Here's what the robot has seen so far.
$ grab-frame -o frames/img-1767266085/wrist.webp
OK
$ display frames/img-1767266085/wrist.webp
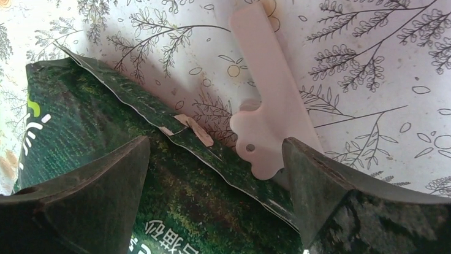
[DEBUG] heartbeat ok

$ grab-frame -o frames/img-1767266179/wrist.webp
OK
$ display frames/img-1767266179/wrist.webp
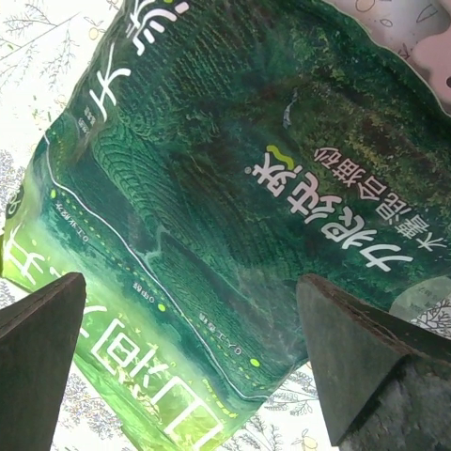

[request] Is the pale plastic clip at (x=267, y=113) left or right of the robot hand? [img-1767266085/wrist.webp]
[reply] right
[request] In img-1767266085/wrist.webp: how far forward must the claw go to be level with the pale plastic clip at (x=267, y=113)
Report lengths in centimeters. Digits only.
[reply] 1.8
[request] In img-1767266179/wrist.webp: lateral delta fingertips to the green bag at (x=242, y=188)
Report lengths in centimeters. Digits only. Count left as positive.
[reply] -2.1
